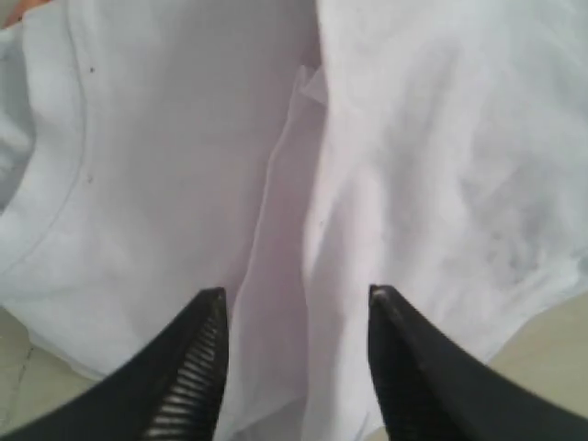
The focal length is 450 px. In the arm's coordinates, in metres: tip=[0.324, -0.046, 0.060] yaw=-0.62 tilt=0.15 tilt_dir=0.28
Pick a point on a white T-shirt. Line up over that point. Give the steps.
White T-shirt: at (197, 164)
Going straight down, the gripper lands at: (279, 233)
Offset right in the picture ≈ -0.033 m
Offset up in the picture ≈ 0.029 m
Picture right, in the arm's axes = (cos(yaw), sin(yaw)) = (cos(-0.62), sin(-0.62)) = (0.814, -0.581)
Picture up, in the arm's axes = (-sin(yaw), cos(yaw)) = (0.581, 0.814)
Move = offset right * picture right + offset up * picture up = -0.033 * (0.814, -0.581) + 0.029 * (0.581, 0.814) = (-0.010, 0.043) m
Goal = tip + move = (0.324, -0.046) + (-0.010, 0.043) = (0.314, -0.003) m
Distance to move = sqrt((-0.010)^2 + 0.043^2) = 0.044 m
Lined up to begin with (within 0.02 m)? 0.044 >= 0.02, so no
